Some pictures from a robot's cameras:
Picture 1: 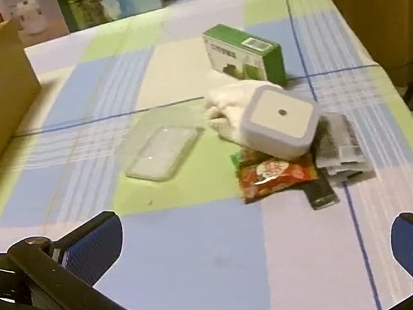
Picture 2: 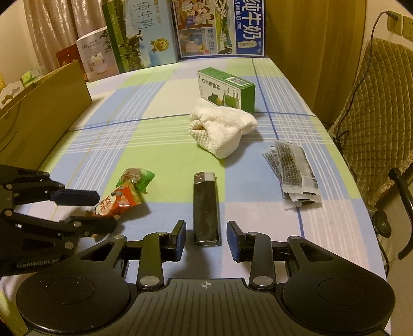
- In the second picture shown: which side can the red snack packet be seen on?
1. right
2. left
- 2
